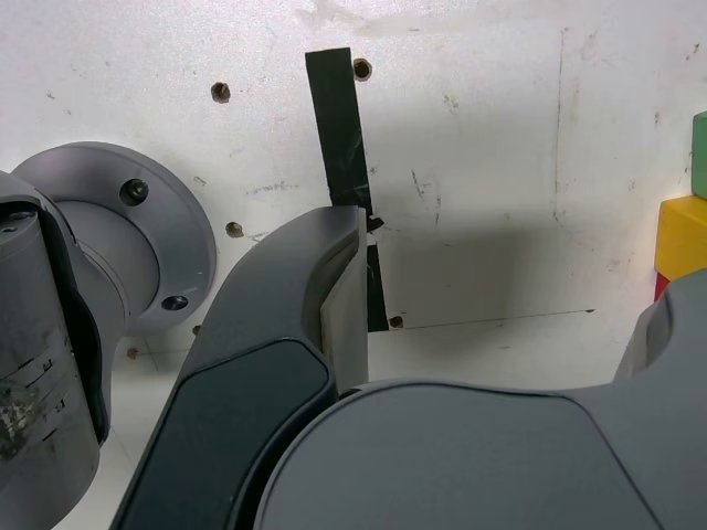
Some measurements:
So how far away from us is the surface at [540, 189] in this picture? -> approximately 21.4 cm
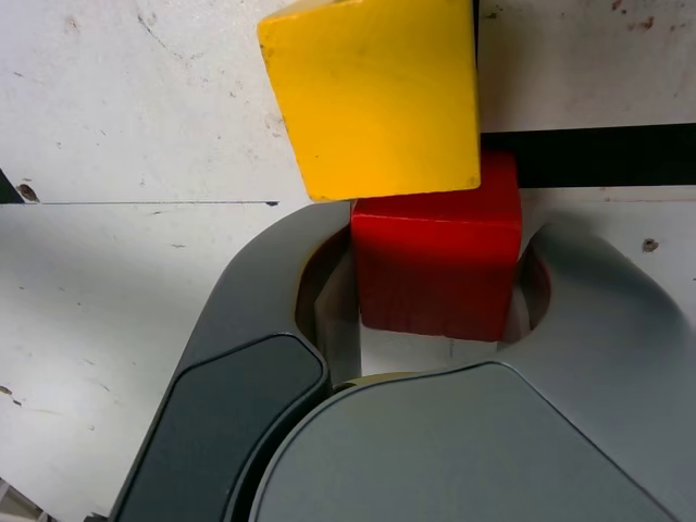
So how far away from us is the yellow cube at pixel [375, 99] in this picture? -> approximately 7.7 cm
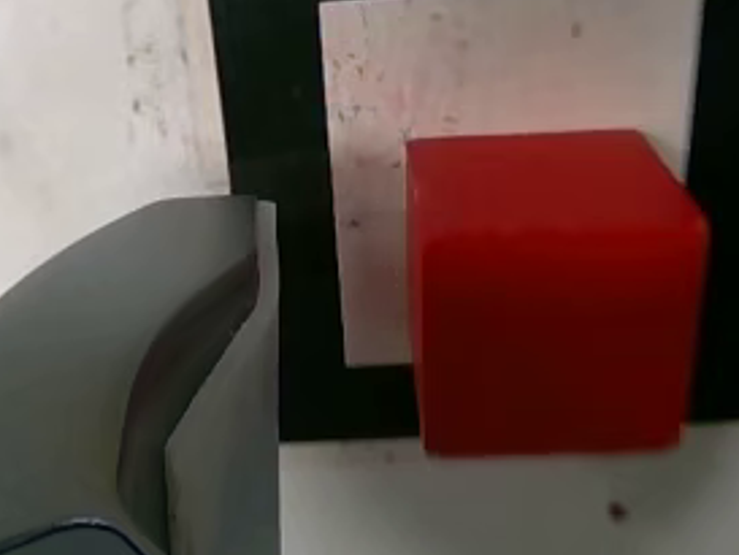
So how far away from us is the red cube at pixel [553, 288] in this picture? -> approximately 15.7 cm
